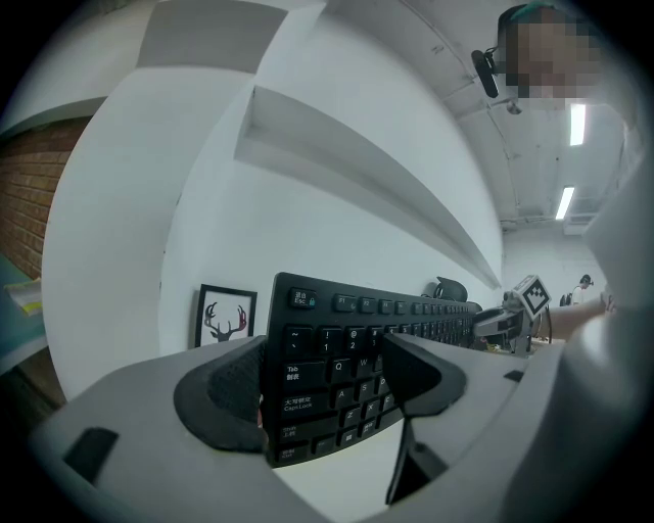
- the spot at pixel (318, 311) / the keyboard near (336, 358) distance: 1.2 inches
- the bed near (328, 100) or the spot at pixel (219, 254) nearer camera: no bed in this image
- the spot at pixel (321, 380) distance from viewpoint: 2.8 inches
